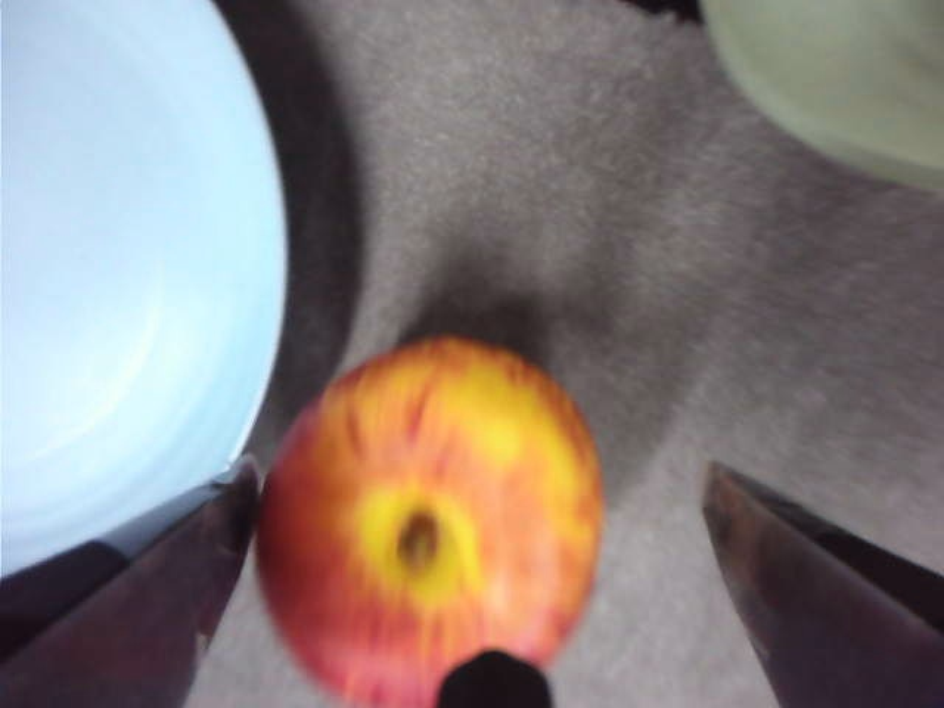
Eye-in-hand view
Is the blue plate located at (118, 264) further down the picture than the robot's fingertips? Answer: No.
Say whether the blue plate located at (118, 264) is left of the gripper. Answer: Yes.
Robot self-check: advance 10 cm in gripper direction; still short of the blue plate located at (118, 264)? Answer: No.
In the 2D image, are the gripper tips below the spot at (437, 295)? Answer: Yes.
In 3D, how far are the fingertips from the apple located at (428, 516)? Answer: The gap is 21 mm.
